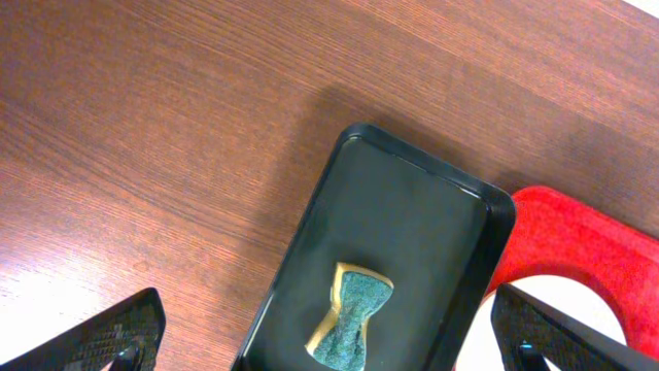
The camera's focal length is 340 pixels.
Give me the depth of the narrow black tray at pixel 412,206. (in cm)
=> Estimated at 34.5 centimeters.
The spot at pixel 539,215 — depth? (in cm)
=> Somewhere near 36.3 centimeters.
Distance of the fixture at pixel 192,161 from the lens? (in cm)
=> No fixture in view, so I can't say.
